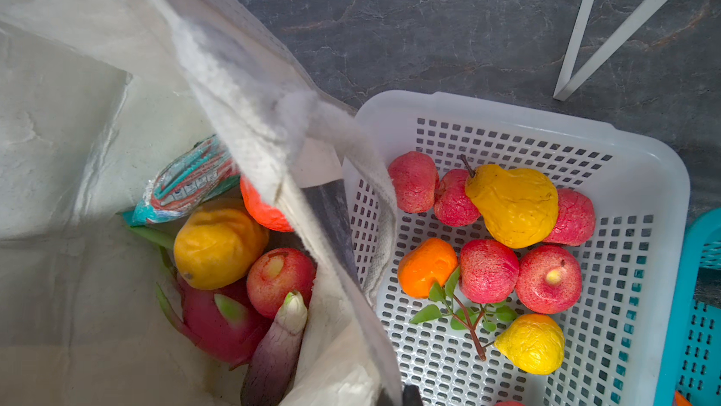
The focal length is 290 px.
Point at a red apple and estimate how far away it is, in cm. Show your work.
Location: (549, 284)
Opposite edges: (545, 313), (554, 246)
Apparent span = √((554 - 545)² + (313 - 246)²) = 68 px
Physical span ≈ 6.0 cm
Distance = focal length · physical span / apparent span = 290 · 6.0 / 68 = 25.6 cm
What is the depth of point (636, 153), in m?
0.22
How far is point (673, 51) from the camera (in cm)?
32.2
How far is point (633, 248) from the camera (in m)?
0.24
